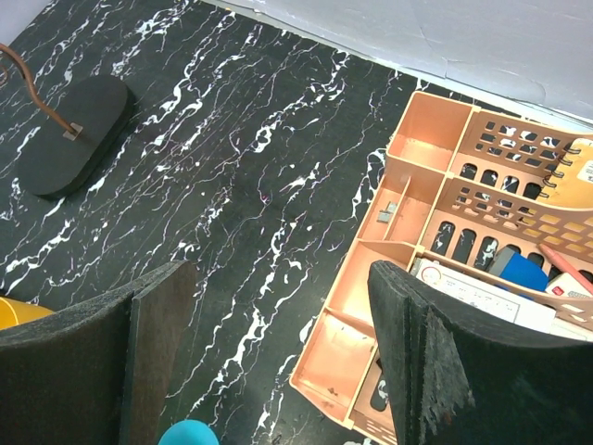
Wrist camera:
**Question:** Does the gap between the lens and the surface at (48,74) exceed 60 inches? Write 1 for yes and 0 for no.
**Answer:** 0

**Question:** How far does the camera sit from the surface at (403,99)? Round it. Reply in plain English.
**Answer:** It's about 19 inches away.

**Question:** Say whether the surface at (366,64) is located less than 30 inches from the camera that shot this. Write 1 for yes and 0 for no.
**Answer:** 1

**Question:** Camera-wise, the surface at (73,357) or the surface at (427,327), which is closer? Reply in plain English.
**Answer:** The surface at (73,357) sits closer.

**Question:** how far away is the surface at (548,330) from the camera in this shot
Round it. Reply in plain English.
**Answer:** I'd estimate 11 inches.

**Question:** Is the gap between the camera and the surface at (191,23) smaller than 10 inches? Write 1 for yes and 0 for no.
**Answer:** 0

**Question:** Find the real distance, not the image one, between the surface at (366,64) and the surface at (73,357). Round it. Reply in plain English.
**Answer:** About 21 inches apart.

